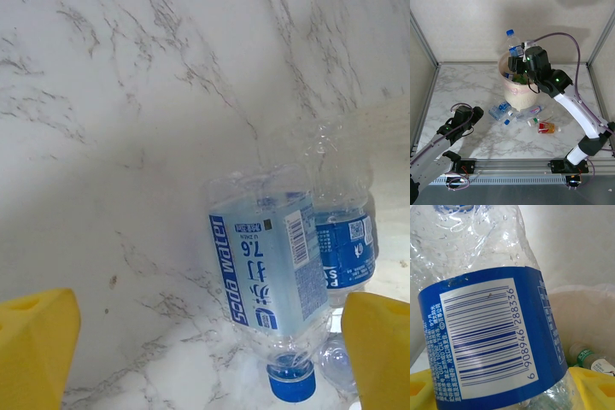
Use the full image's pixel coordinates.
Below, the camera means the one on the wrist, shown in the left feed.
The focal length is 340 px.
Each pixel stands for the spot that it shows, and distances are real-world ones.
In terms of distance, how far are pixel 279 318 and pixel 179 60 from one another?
17.0 centimetres

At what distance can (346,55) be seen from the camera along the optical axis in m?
0.336

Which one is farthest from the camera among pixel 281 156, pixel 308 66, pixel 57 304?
pixel 308 66

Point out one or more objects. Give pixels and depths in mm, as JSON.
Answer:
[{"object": "marble table", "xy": [63, 128], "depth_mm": 171}]

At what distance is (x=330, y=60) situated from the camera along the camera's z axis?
0.319 meters

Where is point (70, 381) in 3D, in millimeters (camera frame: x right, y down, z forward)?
(-70, 91, 172)

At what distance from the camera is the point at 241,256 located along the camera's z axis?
7.83 inches

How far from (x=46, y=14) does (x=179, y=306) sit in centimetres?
17.8

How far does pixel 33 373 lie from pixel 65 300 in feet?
0.062

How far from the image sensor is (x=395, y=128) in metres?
0.261

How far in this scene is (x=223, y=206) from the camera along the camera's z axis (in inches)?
8.24

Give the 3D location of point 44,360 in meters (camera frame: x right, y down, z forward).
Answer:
(-0.037, 0.036, 0.077)

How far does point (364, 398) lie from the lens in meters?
0.084

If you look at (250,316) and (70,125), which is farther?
(250,316)

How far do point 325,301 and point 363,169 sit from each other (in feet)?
0.384

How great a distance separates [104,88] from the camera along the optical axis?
0.184m

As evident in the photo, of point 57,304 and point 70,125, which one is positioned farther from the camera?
point 70,125

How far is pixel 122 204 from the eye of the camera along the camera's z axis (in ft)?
0.624
